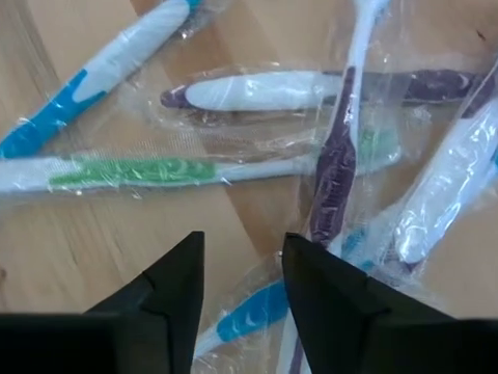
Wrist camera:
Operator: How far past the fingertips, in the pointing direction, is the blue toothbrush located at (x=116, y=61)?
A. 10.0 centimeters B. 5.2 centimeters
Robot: B
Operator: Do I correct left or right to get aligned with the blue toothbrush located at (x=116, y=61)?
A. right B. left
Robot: B
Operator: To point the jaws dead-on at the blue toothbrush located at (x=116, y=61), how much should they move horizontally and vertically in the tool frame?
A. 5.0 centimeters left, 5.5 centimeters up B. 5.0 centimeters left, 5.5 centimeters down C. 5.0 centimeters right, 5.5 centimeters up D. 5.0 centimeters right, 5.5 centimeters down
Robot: A
